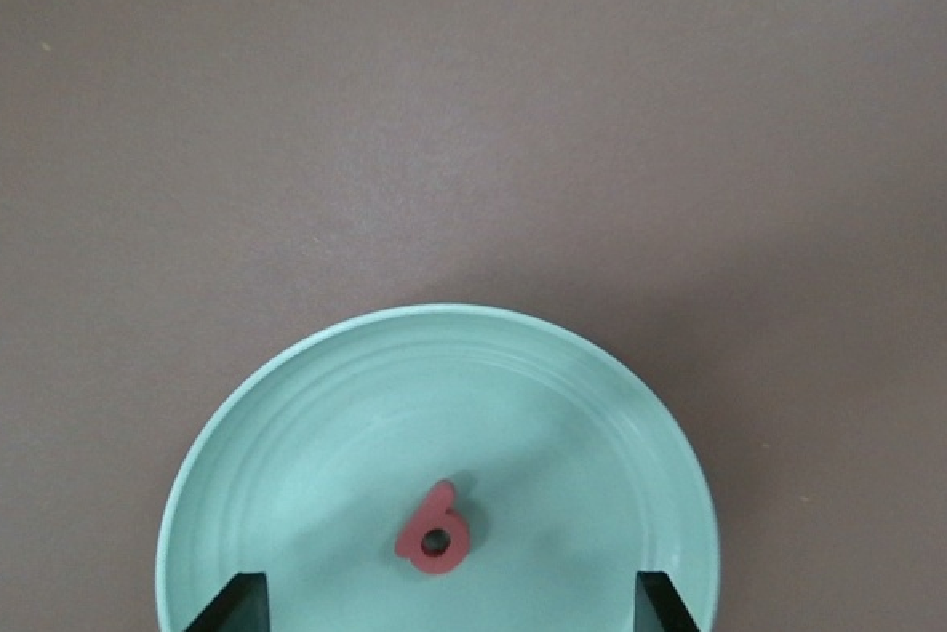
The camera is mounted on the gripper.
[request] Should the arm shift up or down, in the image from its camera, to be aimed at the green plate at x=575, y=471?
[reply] up
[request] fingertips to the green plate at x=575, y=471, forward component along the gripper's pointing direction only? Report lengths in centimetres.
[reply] 7.4
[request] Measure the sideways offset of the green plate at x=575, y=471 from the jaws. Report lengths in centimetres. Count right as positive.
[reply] 4.1
